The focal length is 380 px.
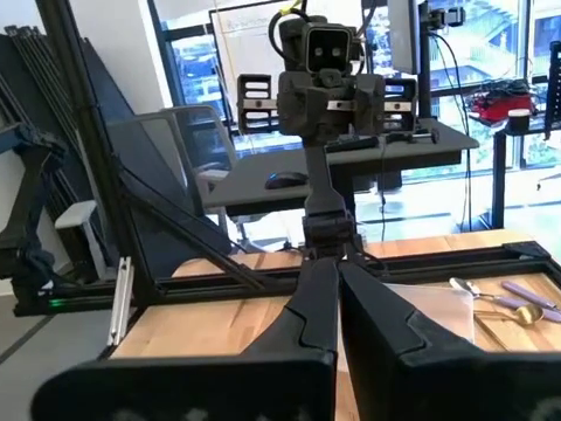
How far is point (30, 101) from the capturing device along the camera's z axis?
8.659ft

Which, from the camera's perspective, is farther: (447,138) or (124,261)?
(447,138)

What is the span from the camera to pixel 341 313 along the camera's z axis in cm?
8.7

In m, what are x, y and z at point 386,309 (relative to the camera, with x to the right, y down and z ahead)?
(0.021, 0.019, 0.073)

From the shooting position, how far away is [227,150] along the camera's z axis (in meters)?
2.202

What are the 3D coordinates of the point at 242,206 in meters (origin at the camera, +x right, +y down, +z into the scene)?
(-0.106, -0.012, 1.103)

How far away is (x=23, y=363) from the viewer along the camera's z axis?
6.738ft

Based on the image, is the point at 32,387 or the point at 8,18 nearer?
the point at 32,387

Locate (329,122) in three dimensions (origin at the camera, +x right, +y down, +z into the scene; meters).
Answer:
(0.051, -0.091, 0.388)

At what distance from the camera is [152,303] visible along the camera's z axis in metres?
0.743

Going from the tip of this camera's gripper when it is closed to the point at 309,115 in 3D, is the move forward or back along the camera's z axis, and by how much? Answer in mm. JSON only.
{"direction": "forward", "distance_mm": 246}

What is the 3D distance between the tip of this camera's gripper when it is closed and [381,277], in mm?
592

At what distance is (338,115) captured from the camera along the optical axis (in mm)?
386

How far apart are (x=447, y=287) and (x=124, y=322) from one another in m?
0.561

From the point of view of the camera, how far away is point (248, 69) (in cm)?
315.5

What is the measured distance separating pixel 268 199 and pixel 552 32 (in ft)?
10.836

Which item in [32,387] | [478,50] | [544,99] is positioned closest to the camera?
[32,387]

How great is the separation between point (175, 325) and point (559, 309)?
0.607m

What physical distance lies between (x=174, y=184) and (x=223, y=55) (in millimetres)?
1467

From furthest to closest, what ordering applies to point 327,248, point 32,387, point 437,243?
point 32,387 > point 437,243 > point 327,248

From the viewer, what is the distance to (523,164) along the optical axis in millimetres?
3240

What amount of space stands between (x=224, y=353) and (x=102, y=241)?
142.9 cm

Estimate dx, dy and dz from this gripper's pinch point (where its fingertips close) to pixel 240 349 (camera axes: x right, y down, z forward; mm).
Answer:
(-79, 191, 471)

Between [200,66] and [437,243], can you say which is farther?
[200,66]

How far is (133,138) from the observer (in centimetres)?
198.8

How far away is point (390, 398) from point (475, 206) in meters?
3.107

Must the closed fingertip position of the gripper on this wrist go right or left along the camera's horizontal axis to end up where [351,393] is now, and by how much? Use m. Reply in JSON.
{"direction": "right", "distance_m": 0.069}
